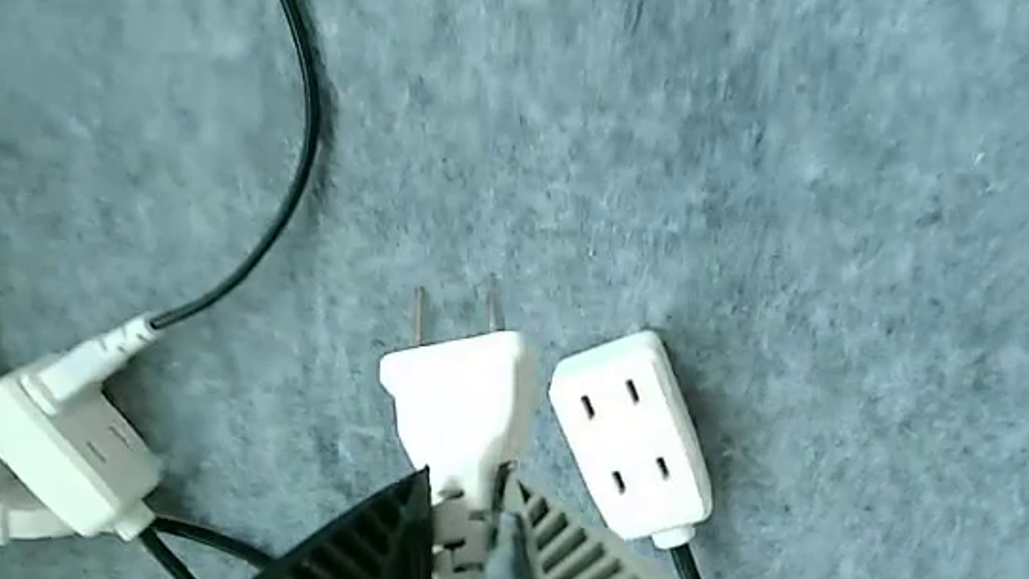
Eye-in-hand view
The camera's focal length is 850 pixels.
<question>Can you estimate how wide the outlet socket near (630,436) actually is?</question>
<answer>Approximately 3.1 cm</answer>
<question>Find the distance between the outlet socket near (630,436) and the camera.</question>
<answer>Approximately 21.4 cm</answer>
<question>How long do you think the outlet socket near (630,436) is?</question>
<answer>Approximately 5.8 cm</answer>
